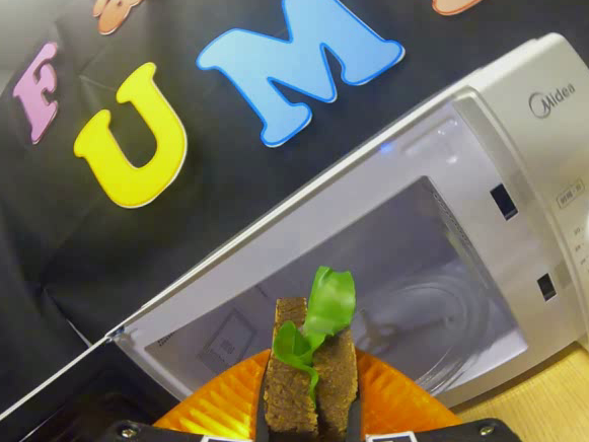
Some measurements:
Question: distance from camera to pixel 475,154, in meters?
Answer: about 0.159 meters

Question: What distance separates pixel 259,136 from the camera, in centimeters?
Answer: about 63.1 centimeters

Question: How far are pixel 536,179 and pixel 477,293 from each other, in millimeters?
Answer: about 195 millimeters

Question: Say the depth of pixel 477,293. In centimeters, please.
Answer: about 29.0 centimeters

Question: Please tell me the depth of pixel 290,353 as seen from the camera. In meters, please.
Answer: about 0.114 meters

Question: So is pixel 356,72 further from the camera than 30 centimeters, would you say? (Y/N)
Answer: Y

